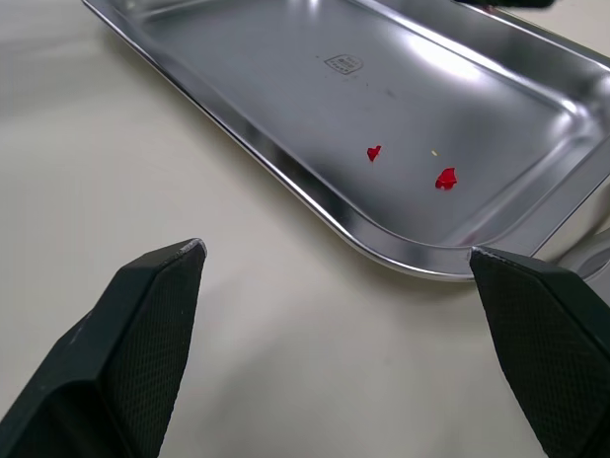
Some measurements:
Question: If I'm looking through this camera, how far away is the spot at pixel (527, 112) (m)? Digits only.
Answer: 0.224

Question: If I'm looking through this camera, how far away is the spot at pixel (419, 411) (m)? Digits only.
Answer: 0.115

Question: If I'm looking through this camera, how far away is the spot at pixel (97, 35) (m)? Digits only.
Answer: 0.251

